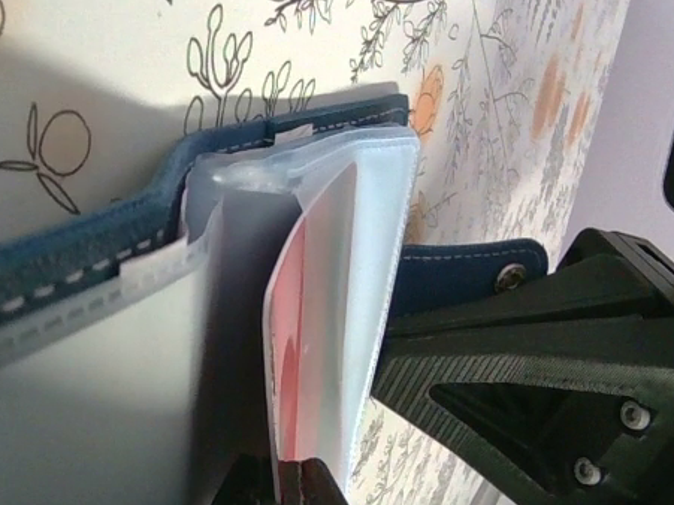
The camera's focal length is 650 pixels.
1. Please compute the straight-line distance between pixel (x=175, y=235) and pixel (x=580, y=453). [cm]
13.8 centimetres
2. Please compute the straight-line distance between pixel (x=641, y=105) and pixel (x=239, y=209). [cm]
64.1 centimetres
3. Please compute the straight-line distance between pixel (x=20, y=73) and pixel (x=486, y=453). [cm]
15.2 centimetres
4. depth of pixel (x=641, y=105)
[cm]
63.9 centimetres
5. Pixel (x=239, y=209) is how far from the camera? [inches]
3.4 inches
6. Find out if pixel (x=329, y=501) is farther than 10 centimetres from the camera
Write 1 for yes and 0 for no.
0
